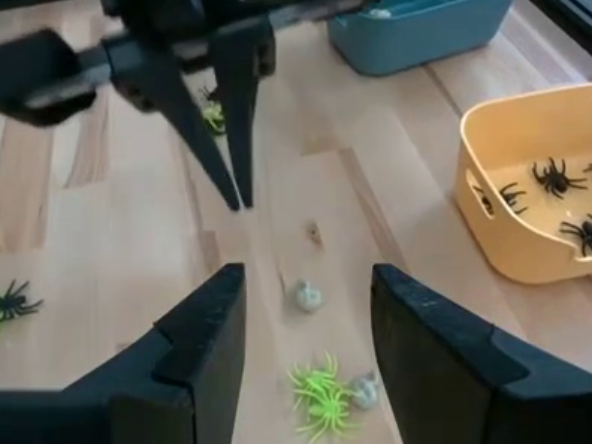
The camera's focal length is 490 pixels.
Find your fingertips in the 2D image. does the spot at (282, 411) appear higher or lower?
In the 2D image, the spot at (282, 411) appears lower than the fingertips.
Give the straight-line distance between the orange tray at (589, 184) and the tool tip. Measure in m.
Around 0.285 meters, I'd say.
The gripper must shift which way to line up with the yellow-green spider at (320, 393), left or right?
Should be right.
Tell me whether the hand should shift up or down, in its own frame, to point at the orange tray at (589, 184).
Move down.
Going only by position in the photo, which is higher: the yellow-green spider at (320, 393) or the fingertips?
The fingertips are higher in the photo.
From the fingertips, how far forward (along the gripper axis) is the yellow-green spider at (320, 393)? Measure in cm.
Still 10.0 centimeters.
